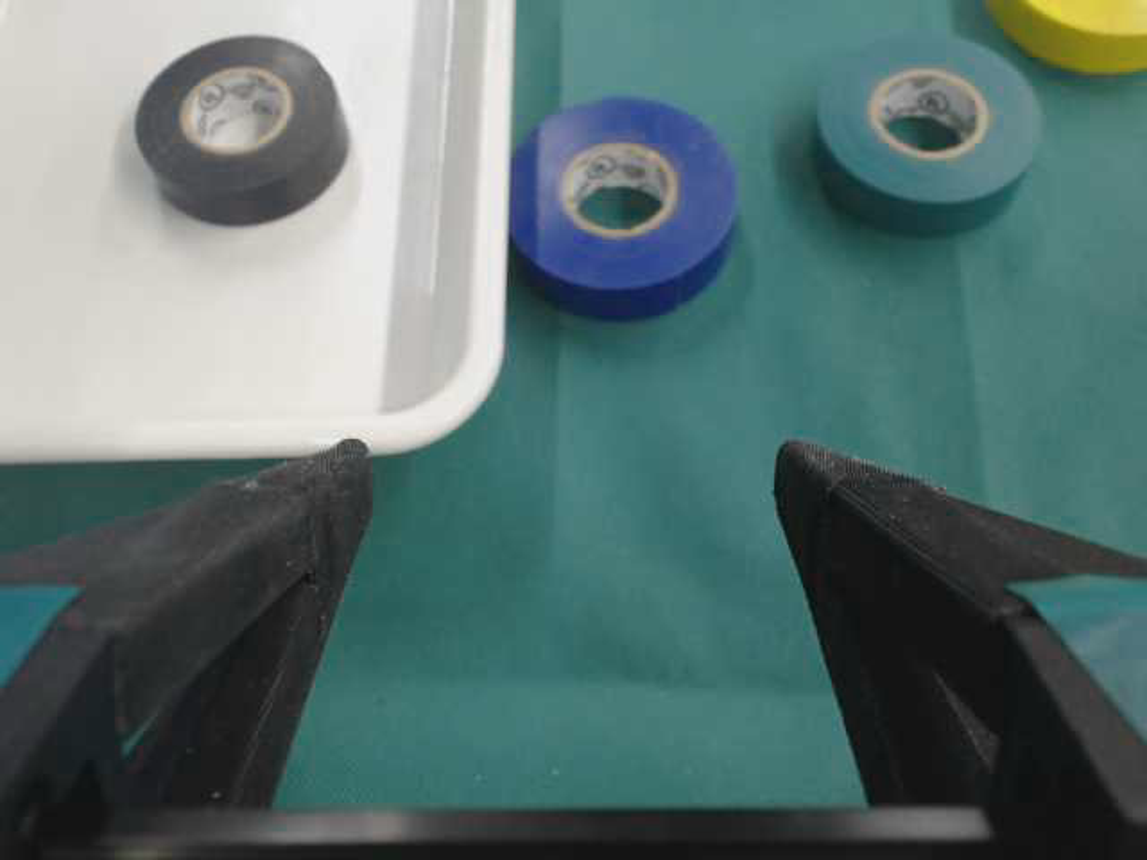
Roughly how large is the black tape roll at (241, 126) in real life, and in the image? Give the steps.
True size ≈ 6.3 cm
Opposite edges: (148, 159), (337, 102)
Size in pixels = √((337 − 148)² + (159 − 102)²) = 197 px
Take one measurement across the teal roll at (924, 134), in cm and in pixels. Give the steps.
True size ≈ 6.9 cm
Opposite edges: (818, 134), (1040, 134)
Size in pixels = 1040 − 818 = 222 px
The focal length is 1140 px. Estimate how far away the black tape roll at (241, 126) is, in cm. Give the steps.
Distance = focal length × true size / size in pixels = 1140 × 6.3 / 197 = 36.5 cm
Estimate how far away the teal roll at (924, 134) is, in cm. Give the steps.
Distance = focal length × true size / size in pixels = 1140 × 6.9 / 222 = 35.4 cm
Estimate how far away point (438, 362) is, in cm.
34.0
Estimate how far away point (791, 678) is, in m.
0.30
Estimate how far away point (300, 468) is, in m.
0.14
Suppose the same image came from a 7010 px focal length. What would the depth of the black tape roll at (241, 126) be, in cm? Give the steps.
Distance = focal length × true size / size in pixels = 7010 × 6.3 / 197 = 224.2 cm
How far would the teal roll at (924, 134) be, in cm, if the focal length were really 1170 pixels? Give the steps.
Distance = focal length × true size / size in pixels = 1170 × 6.9 / 222 = 36.4 cm
